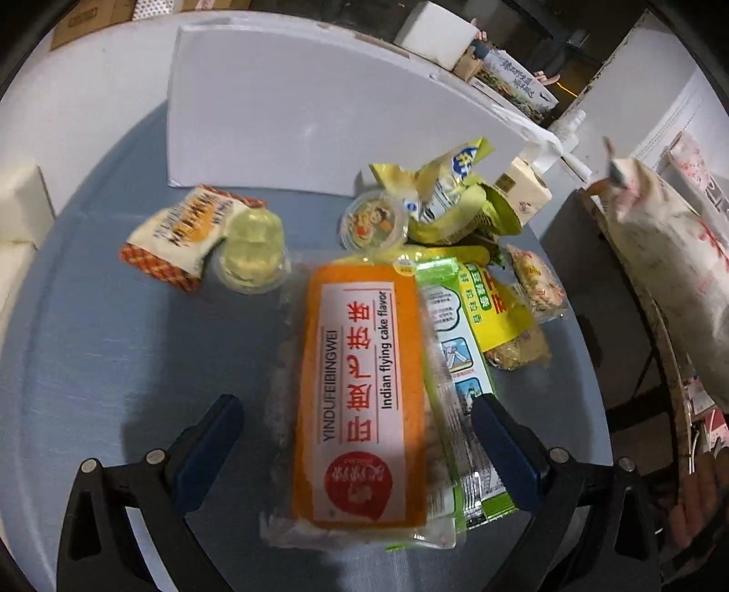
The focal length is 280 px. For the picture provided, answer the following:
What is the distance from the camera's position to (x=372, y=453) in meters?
0.101

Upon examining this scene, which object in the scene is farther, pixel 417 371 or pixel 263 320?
pixel 263 320

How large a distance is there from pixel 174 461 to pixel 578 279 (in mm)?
1255

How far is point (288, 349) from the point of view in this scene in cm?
13.8

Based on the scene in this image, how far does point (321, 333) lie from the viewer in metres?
0.125

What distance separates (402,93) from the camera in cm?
13.7

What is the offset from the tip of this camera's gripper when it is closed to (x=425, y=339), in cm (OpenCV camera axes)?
(3.2, -2.3, 0.2)

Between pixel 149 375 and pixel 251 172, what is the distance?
0.483 feet

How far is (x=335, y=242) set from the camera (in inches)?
7.35

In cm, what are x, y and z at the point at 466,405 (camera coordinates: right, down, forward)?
(5.1, 4.3, 12.1)

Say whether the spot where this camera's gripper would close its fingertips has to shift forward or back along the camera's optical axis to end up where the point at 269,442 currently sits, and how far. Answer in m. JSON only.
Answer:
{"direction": "back", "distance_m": 0.018}

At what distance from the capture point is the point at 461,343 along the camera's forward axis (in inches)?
5.35

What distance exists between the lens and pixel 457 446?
111 millimetres

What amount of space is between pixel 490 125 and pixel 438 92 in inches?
2.27

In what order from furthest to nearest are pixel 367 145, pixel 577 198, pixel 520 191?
1. pixel 577 198
2. pixel 520 191
3. pixel 367 145

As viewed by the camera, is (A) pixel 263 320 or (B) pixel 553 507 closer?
(B) pixel 553 507

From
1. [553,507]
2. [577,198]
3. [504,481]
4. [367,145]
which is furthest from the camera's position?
[577,198]

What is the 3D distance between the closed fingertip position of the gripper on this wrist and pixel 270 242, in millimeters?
87

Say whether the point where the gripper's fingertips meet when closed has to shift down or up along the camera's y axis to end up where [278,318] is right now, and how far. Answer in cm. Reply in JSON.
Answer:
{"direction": "up", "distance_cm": 3.3}

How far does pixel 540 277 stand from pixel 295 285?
0.254m

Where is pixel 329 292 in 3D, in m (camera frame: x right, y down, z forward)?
(-0.014, -0.011, 0.134)

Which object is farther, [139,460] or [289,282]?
[289,282]

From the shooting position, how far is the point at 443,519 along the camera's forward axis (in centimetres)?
9.7

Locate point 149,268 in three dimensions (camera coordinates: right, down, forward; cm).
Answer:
(-11.3, -2.5, 11.8)

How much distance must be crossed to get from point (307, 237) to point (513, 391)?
18.9 centimetres

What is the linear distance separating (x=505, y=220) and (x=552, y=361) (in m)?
0.152

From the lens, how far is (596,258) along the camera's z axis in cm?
73.8
